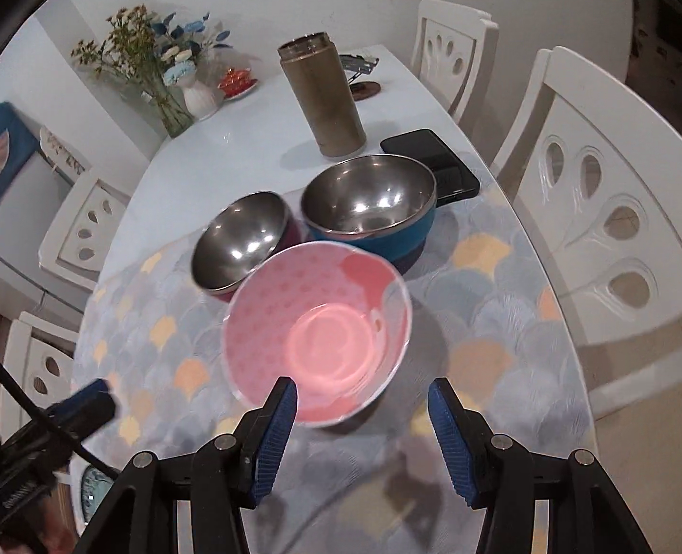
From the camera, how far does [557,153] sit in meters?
0.254

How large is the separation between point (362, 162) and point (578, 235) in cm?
24.4

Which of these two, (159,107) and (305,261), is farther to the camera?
(159,107)

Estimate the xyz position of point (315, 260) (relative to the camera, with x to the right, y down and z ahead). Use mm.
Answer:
(-21, -13, 237)

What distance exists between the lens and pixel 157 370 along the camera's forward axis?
1.003 ft

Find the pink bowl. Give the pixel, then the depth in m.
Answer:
[318, 334], 0.260 m

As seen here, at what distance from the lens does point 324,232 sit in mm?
233

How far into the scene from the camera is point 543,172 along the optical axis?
28.7 centimetres

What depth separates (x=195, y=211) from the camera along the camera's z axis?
0.467 m

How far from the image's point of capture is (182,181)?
1.837 ft

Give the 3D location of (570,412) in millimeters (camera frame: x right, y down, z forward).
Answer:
(178, 101, 158)

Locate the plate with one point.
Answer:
(91, 489)

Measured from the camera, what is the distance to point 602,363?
20.1 cm

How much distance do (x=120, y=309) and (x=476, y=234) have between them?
53.4cm

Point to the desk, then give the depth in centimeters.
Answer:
[490,315], 22.1 centimeters

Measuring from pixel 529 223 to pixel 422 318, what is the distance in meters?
0.226

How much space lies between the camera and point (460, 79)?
0.441 m

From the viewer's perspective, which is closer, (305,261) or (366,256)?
(366,256)

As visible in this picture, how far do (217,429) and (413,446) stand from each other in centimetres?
18.8

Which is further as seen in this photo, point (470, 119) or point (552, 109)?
point (470, 119)
